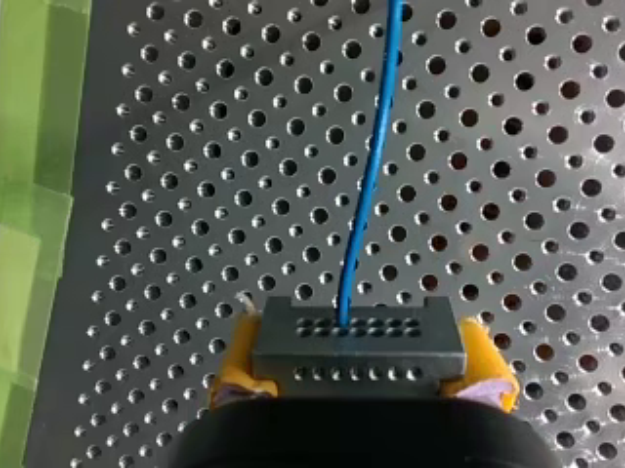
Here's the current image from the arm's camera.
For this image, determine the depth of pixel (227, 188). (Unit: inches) 11.8
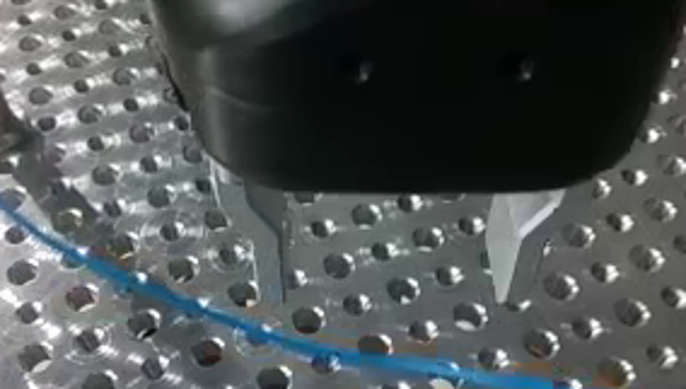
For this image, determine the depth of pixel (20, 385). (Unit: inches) 7.4
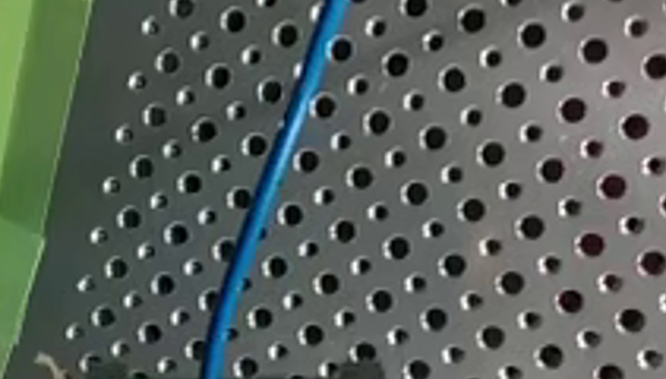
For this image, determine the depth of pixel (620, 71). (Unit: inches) 12.9
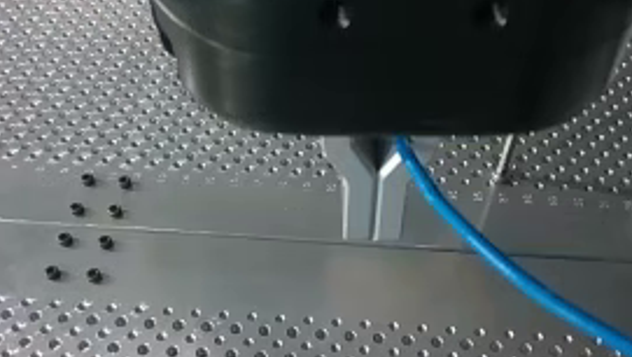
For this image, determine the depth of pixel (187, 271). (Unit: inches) 20.6
